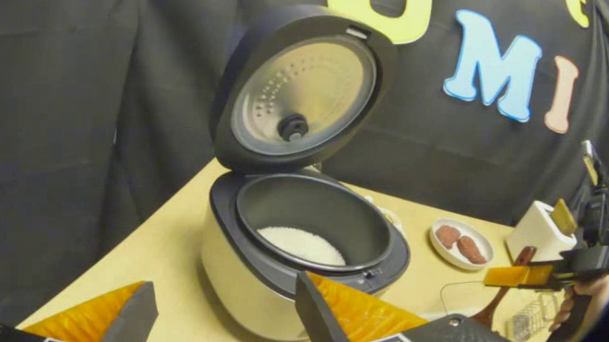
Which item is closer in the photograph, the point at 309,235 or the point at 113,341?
the point at 113,341

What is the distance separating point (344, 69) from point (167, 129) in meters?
0.670

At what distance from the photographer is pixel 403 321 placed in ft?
0.325

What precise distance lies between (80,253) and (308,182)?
811mm

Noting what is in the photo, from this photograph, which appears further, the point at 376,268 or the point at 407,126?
the point at 407,126

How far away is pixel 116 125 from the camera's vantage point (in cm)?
79.6

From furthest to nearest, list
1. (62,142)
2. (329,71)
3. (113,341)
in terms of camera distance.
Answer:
(62,142), (329,71), (113,341)

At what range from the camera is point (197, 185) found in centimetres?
64.5

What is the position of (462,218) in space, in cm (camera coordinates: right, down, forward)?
(54.3, 18.5, 88.2)

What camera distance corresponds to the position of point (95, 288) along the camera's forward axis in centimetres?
30.2

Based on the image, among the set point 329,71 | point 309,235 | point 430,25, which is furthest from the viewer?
point 430,25

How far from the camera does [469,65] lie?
2.443 feet

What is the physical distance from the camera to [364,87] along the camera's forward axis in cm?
40.9

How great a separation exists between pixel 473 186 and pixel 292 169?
77.3cm

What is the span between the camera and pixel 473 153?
2.842 ft

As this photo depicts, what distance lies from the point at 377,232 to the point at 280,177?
0.173 meters

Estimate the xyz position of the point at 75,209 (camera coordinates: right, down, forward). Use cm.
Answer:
(-65.4, 15.1, 66.5)

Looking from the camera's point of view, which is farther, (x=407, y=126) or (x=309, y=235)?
(x=407, y=126)

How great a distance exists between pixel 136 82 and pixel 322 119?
0.645 meters

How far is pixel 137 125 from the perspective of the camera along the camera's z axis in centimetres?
82.1

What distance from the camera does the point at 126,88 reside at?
747 mm

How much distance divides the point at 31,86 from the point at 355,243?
29.86 inches

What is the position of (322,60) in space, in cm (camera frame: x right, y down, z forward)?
(2.8, -15.2, 34.1)
